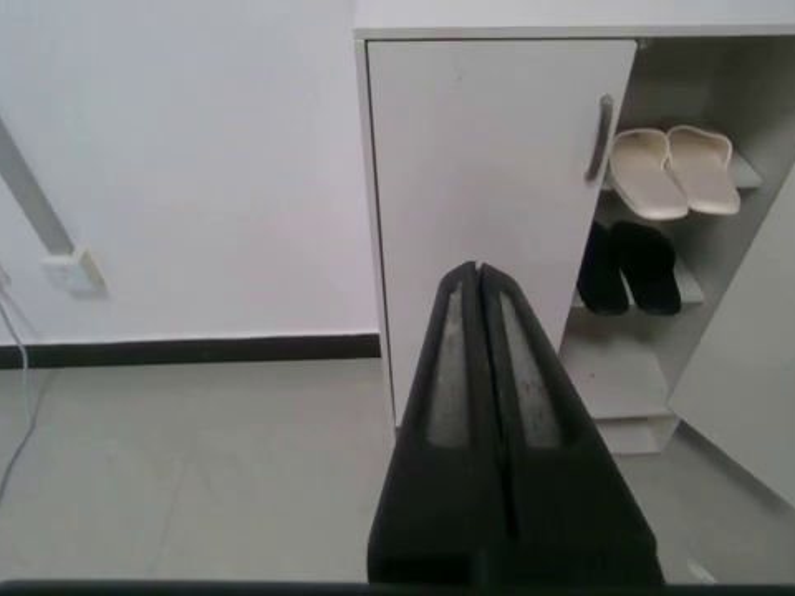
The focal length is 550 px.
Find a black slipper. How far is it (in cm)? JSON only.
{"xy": [646, 250], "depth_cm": 92.4}
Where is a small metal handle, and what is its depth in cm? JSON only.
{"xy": [607, 98], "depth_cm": 54.1}
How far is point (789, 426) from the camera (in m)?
0.804
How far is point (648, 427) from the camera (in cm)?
109.2
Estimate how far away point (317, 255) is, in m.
1.038
